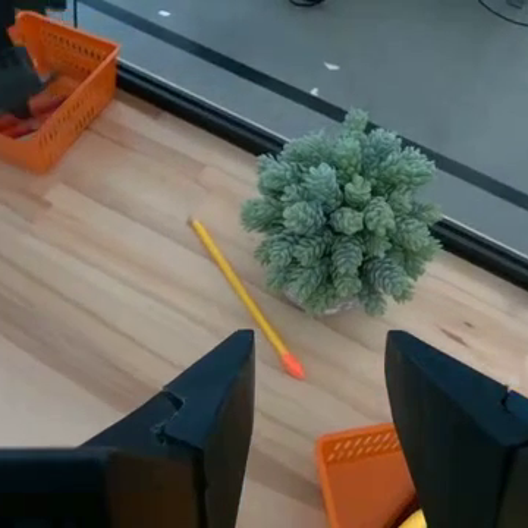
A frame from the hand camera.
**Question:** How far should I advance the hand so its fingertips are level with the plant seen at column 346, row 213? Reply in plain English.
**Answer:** Along where the gripper points, the separation between its tips and the plant seen at column 346, row 213 is 7.9 inches.

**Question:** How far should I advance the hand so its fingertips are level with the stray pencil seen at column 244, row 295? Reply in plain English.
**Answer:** Along where the gripper points, the separation between its tips and the stray pencil seen at column 244, row 295 is 10.9 inches.

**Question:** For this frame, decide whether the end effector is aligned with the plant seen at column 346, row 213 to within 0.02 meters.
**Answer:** No.

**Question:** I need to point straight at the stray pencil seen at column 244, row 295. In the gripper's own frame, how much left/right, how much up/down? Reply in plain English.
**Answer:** The sideways and vertical offset from the gripper's axis to the stray pencil seen at column 244, row 295 is 1.7 inches to the left and 4.4 inches down.

